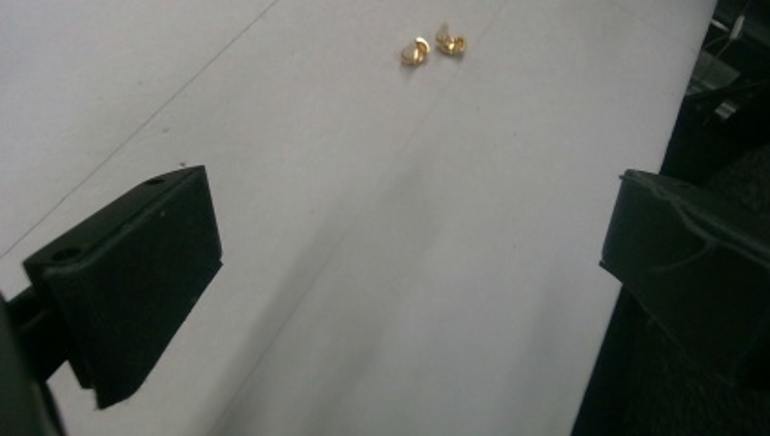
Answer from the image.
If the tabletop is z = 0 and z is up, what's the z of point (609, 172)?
~0.0 in.
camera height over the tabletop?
~5.6 in.
